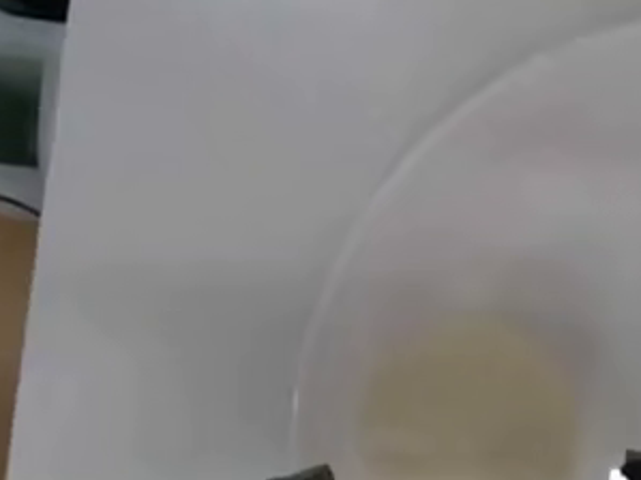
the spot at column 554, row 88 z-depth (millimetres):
265
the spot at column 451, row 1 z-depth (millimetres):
280
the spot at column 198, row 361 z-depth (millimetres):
286
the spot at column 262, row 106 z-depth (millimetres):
291
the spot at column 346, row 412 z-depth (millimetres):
269
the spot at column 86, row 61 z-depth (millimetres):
309
